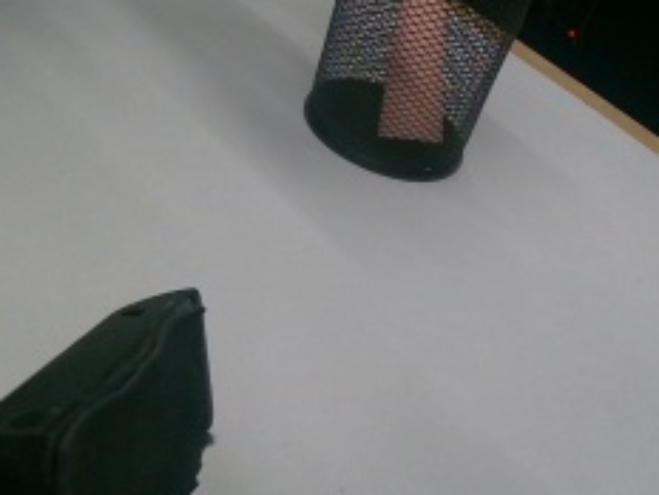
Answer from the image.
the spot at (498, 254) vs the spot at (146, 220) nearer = The spot at (146, 220)
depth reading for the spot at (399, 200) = 27.5 centimeters
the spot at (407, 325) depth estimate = 21.6 centimeters
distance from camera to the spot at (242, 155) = 26.8 centimeters
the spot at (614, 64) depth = 167.2 centimeters
